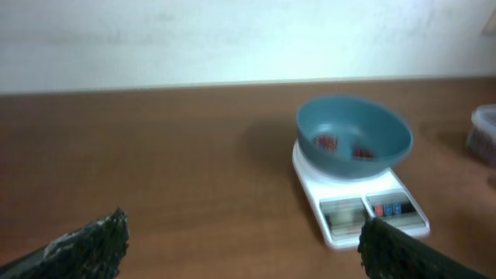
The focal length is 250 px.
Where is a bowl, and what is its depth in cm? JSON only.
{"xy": [367, 132], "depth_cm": 44.1}
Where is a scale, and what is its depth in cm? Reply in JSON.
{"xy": [349, 201], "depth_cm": 36.7}
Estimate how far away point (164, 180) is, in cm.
41.1
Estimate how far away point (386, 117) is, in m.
0.41
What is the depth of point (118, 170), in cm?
42.3
